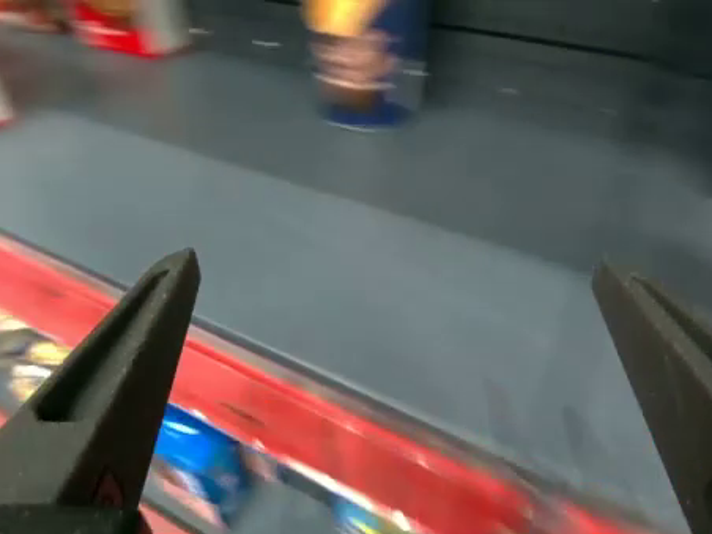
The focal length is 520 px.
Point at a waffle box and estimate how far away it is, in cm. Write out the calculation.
Location: (133, 25)
Edges: (74, 28), (188, 28)
Size in the image = 188 − 74 = 114 px
True size ≈ 11.6 cm
Depth = focal length × true size / size in the image = 520 × 11.6 / 114 = 52.9 cm
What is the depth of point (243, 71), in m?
0.493
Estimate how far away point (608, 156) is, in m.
0.408
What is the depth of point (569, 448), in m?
0.231
